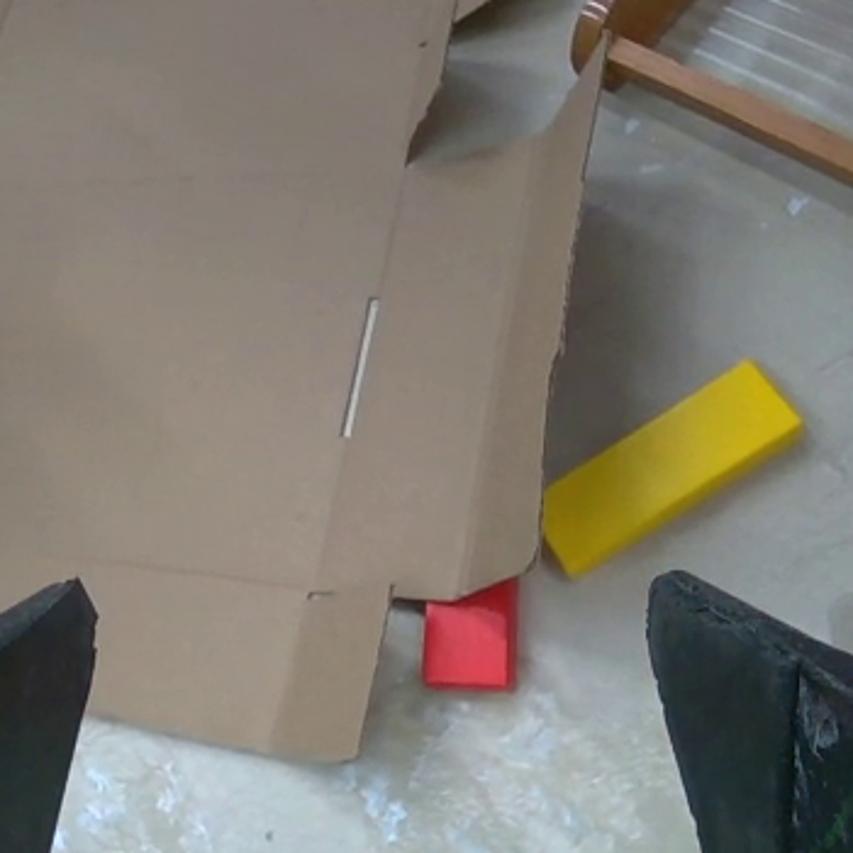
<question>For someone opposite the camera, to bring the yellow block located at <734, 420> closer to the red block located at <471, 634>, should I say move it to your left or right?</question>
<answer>right</answer>
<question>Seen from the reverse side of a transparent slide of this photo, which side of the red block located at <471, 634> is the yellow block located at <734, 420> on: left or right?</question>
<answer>left</answer>
